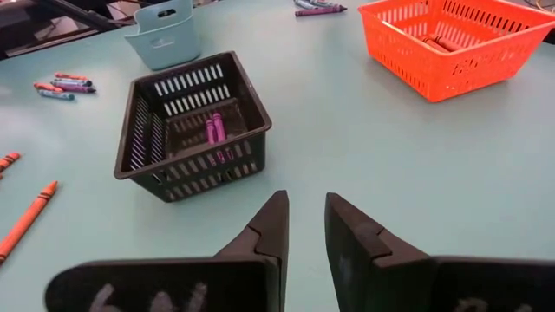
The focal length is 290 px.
Find the true width of the black slotted plastic bin at (178, 165). [mm] Return JSON.
=> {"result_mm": 110}
From the camera, how far is the grey-blue crayon at (64, 95), in mm? Return JSON.
=> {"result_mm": 415}
Which one's further back, the pale teal plastic bin at (165, 43) or the orange bin at (498, 29)? Return JSON.
=> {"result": "pale teal plastic bin"}
Estimate depth: the black slotted plastic bin at (178, 165). [mm] Return JSON.
=> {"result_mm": 199}
